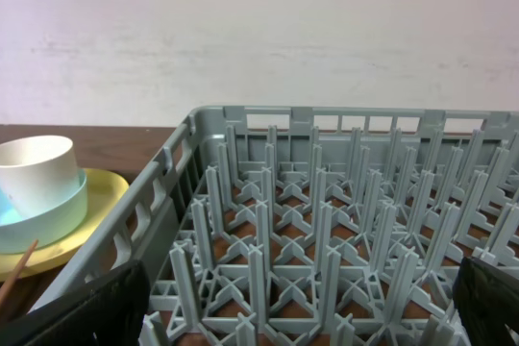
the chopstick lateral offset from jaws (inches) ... left by 9.5
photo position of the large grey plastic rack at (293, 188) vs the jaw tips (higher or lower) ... higher
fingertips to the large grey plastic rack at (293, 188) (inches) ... 12.6
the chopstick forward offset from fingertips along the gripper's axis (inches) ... 5.3
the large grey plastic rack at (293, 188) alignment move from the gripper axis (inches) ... left by 0.2, down by 4.8
